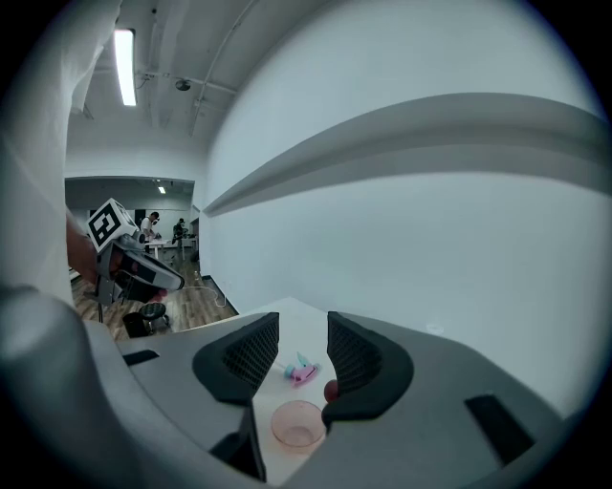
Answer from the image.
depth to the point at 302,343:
42.1 centimetres
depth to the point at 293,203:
82.3 centimetres
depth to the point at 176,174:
230.1 centimetres
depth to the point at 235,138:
118.9 centimetres
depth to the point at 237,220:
149.5 centimetres
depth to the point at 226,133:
151.5 centimetres
